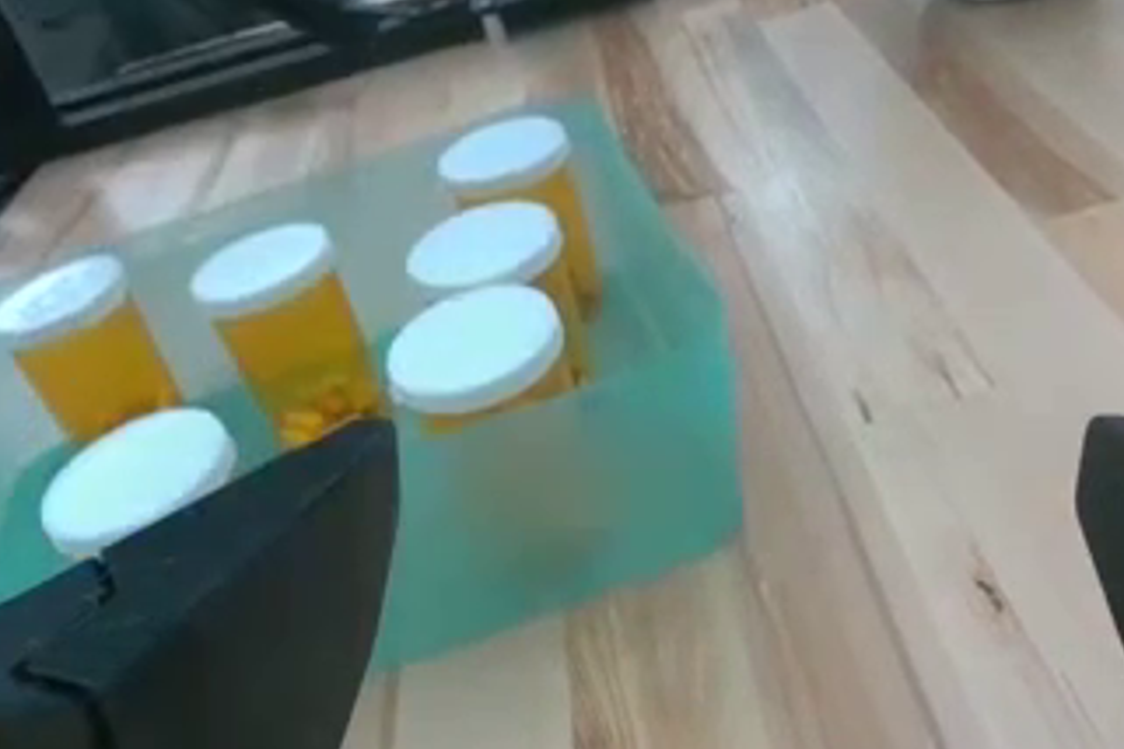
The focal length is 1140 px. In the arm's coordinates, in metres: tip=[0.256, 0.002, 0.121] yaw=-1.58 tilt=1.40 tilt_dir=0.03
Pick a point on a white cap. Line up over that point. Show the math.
White cap: at (477, 344)
Spot straight below the gripper: below the image
Gap right in the image ≈ -0.065 m
Gap up in the image ≈ 0.142 m
Image right, in the arm's axes = (cos(yaw), sin(yaw)) = (cos(-1.58), sin(-1.58)) = (-0.009, -1.000)
Image up, in the arm's axes = (-sin(yaw), cos(yaw)) = (1.000, -0.009)
Move = gap right × image right + gap up × image up = -0.065 × (-0.009, -1.000) + 0.142 × (1.000, -0.009) = (0.143, 0.064) m
Target = tip + move = (0.256, 0.002) + (0.143, 0.064) = (0.399, 0.066) m
Distance to move = √(0.143² + 0.064²) = 0.157 m
Lined up before the move (within 0.02 m)? 0.157 ≥ 0.02, so no
